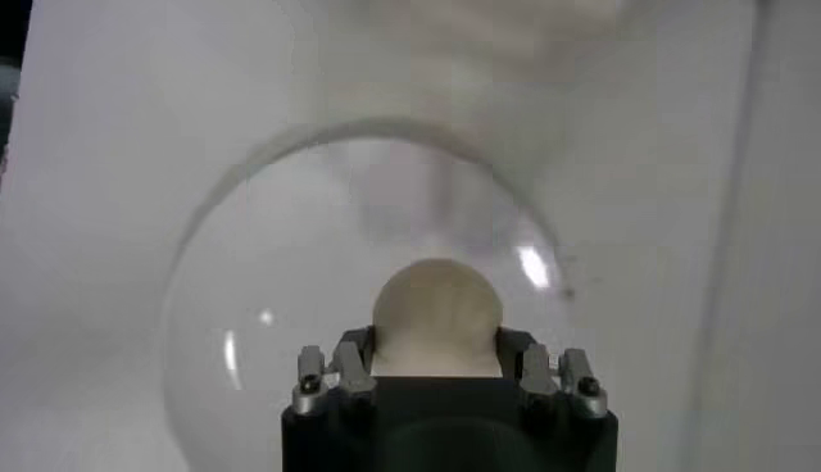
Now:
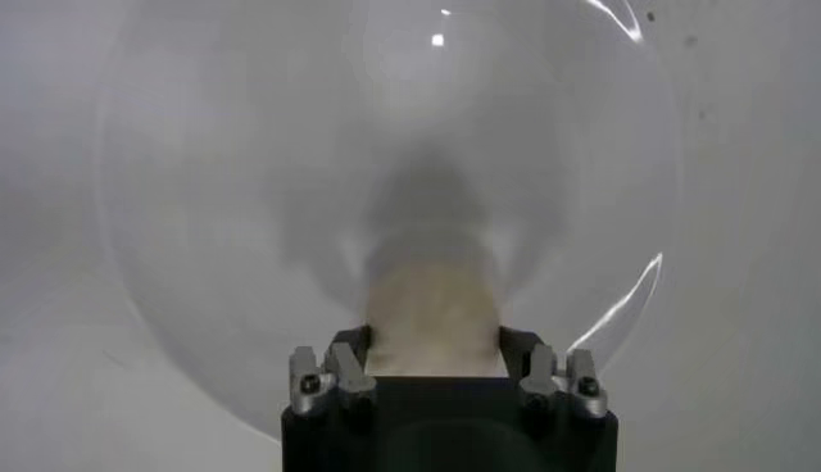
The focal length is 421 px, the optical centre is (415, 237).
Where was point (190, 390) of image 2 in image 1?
[165, 454]
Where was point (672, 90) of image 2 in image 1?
[545, 324]
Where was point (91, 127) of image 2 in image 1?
[149, 261]
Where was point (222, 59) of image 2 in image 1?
[253, 243]
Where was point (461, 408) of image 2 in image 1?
on the gripper
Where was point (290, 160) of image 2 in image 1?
[279, 316]
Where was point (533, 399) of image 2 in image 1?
on the gripper
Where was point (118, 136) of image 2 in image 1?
[168, 277]
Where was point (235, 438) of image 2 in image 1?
out of view
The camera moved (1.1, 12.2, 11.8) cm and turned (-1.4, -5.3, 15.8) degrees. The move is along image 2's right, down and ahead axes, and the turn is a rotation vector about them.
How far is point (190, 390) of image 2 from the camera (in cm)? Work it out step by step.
In image 1: (165, 454)
Lens distortion: small
Corrected for the turn = (165, 454) rotated by (1.4, 5.3, -15.8) degrees = (280, 484)
Shift in y = 484 - 390 = 94 px
Pixels from centre = 484 - 237 = 247 px
Depth = (focal length * move down - pixels from centre * move ahead) / shift = (421 * 12.2 - 247 * 11.8) / 94 = (5136.2 - 2914.6) / 94 = 2221.6 / 94 = 23.6 cm
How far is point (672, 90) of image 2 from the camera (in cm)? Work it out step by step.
In image 1: (545, 324)
Lens distortion: small
Corrected for the turn = (545, 324) rotated by (1.4, 5.3, -15.8) degrees = (606, 271)
Shift in y = 271 - 90 = 181 px
Pixels from centre = 271 - 237 = 34 px
Depth = (focal length * move down - pixels from centre * move ahead) / shift = (421 * 12.2 - 34 * 11.8) / 181 = (5136.2 - 401.2) / 181 = 4735 / 181 = 26.2 cm
